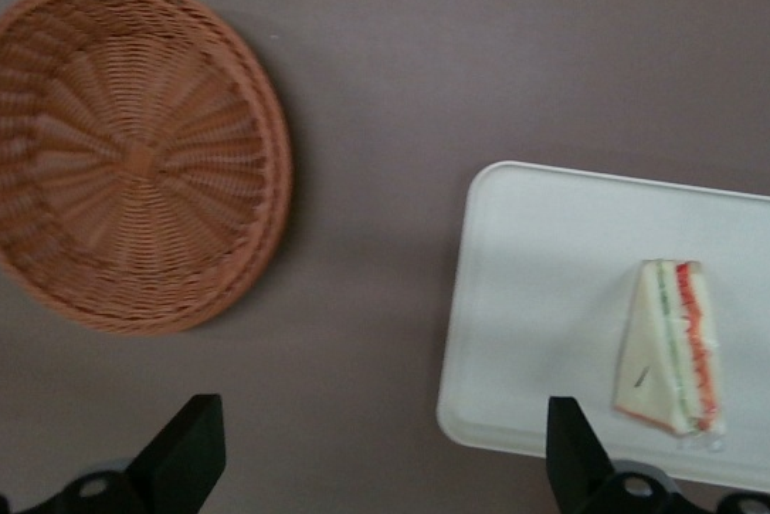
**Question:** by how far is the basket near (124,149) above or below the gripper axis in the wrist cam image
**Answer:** 6.5 cm up.

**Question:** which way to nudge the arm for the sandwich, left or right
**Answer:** Right.

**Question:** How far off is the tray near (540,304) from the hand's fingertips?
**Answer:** Roughly 34.8 cm.

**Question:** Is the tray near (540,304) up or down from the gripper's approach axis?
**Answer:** Down.

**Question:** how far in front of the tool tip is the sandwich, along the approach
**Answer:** Roughly 25.7 cm.

